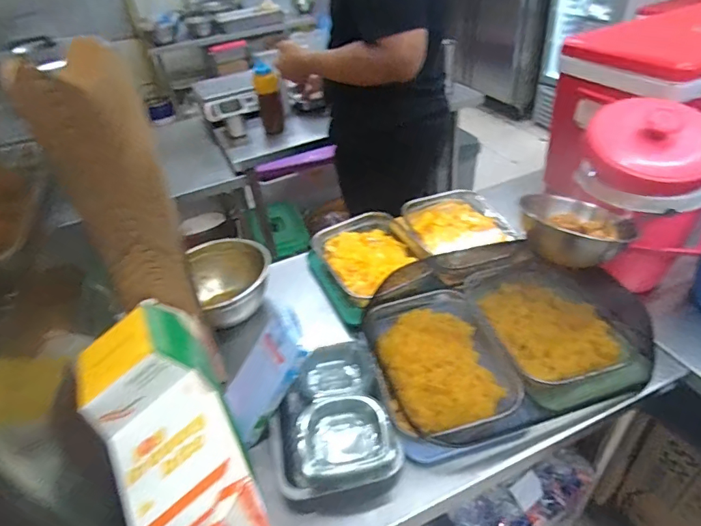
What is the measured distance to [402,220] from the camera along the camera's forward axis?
1.122m

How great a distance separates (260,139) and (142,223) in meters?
1.033

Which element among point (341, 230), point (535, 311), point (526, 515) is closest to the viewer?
point (535, 311)

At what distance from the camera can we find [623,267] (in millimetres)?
917

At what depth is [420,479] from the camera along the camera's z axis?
2.222 ft

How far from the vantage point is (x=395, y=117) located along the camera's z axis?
1277 millimetres

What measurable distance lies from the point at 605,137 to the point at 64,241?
905mm

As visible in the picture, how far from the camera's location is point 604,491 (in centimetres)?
114.3

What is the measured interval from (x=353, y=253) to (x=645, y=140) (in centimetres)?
59.6

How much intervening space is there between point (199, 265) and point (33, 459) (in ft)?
1.957

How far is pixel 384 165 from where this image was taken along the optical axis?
53.18 inches

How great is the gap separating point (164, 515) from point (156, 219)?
37.6 centimetres

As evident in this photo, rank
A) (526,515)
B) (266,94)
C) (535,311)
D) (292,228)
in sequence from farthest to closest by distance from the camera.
(292,228) > (266,94) > (526,515) > (535,311)

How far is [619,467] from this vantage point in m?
1.088

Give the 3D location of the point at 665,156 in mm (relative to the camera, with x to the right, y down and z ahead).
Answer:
(530, -179, 756)

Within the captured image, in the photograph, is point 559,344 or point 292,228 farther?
point 292,228

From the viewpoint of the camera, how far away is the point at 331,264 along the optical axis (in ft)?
3.278

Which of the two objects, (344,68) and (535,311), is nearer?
(535,311)

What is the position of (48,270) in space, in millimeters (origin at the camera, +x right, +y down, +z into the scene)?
(-433, 11, 645)

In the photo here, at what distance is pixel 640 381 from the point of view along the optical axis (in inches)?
29.24

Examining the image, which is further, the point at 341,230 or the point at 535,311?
the point at 341,230

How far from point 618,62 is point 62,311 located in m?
1.118

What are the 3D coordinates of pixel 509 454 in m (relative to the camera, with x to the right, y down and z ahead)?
(0.243, 0.293, 0.689)
